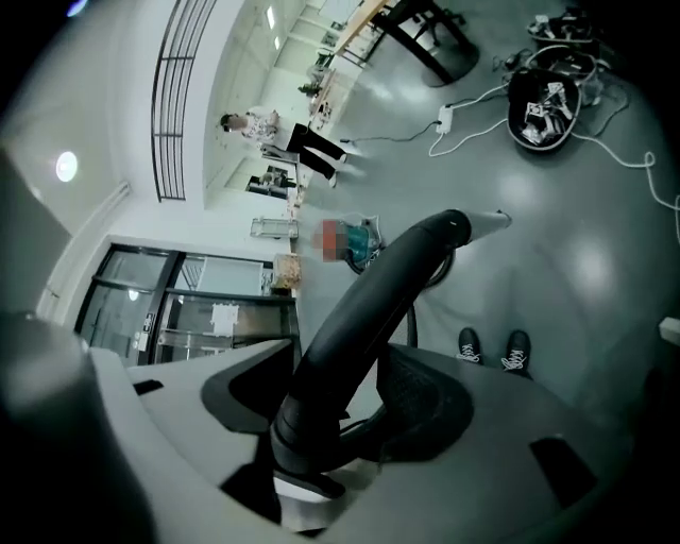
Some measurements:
Looking at this photo, is point 275,222 or point 406,225 farther from where the picture was taken?
Answer: Point 275,222
Distance of point 251,227 from the lens?
Answer: About 3.57 metres
Quick one: depth of point 200,307?
Answer: About 2.34 metres
Which is further off, point 214,292 or point 428,129?
Answer: Point 214,292
